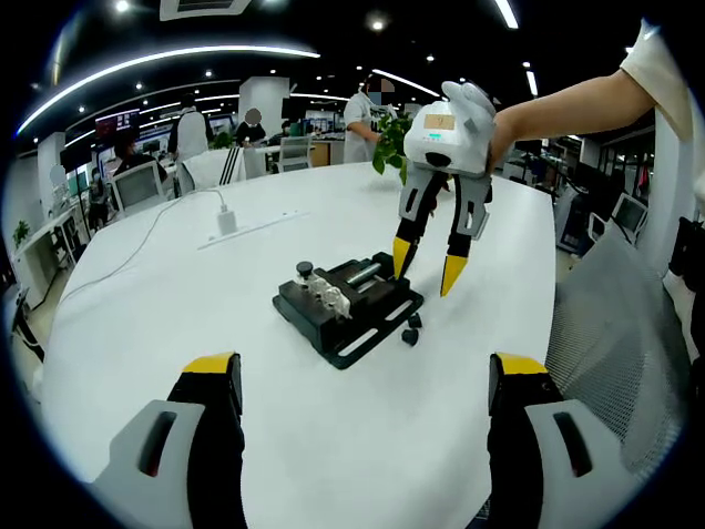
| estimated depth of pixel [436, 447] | 136 millimeters. |
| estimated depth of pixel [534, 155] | 3376 millimeters. |
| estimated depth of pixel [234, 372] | 85 millimeters. |
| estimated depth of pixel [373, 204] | 647 millimeters. |
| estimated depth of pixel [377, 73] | 3971 millimeters. |
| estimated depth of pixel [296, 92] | 4655 millimeters. |
